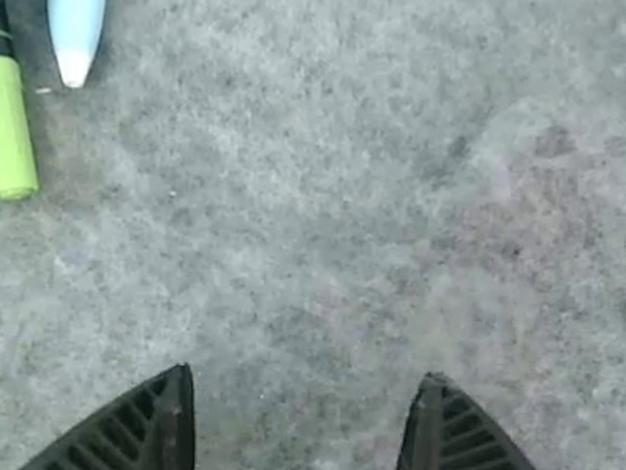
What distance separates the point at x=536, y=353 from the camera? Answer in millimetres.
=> 155 millimetres
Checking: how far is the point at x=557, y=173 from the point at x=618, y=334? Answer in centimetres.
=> 3.8 centimetres
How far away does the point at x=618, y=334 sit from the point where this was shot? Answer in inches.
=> 6.3 inches
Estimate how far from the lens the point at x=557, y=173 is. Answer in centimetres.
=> 16.3 centimetres
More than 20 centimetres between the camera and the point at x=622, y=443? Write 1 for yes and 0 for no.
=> 0
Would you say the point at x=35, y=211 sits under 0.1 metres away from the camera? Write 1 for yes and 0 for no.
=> 0
